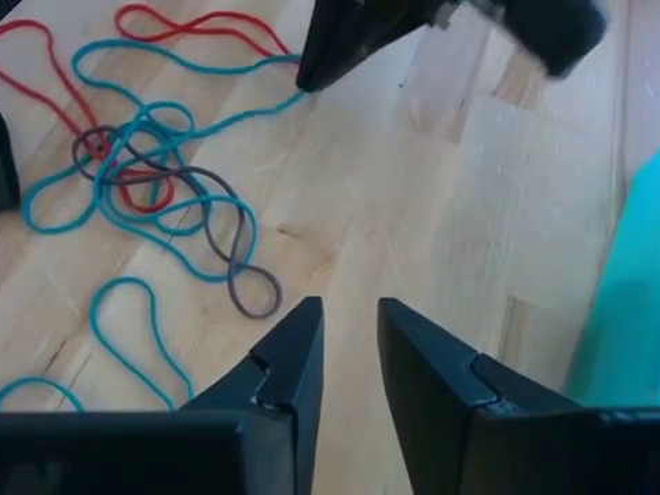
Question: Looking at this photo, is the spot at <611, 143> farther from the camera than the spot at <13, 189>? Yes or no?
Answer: yes

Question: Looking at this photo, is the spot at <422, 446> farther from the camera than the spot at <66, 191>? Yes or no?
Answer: no

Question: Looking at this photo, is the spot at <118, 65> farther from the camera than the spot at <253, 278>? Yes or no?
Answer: yes

